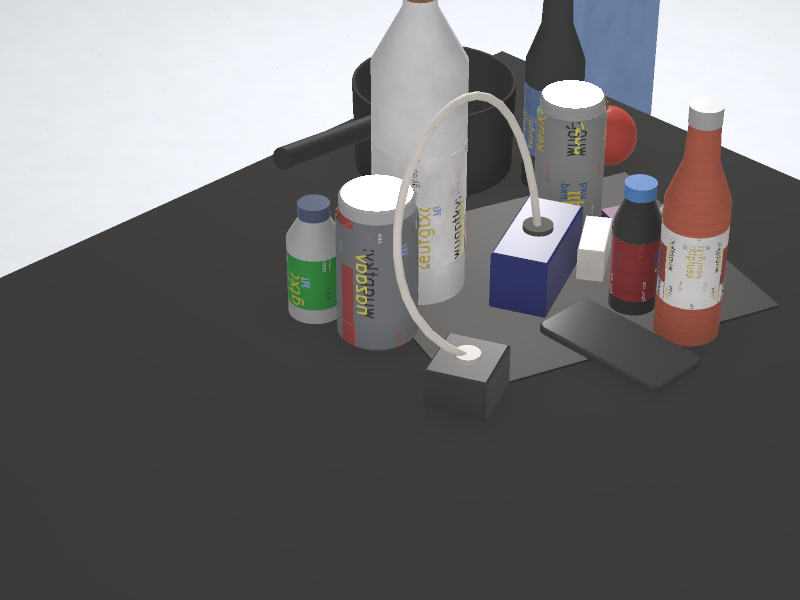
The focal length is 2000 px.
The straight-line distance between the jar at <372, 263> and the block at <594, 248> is 0.25 metres.
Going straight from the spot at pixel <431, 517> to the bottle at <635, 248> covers 0.36 metres.
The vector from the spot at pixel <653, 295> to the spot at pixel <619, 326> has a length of 0.05 metres.
